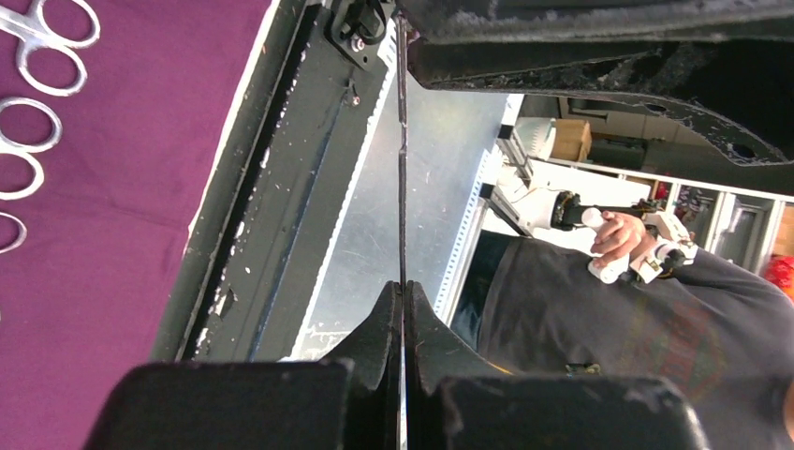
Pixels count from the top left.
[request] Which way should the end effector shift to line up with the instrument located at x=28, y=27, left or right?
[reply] Left.
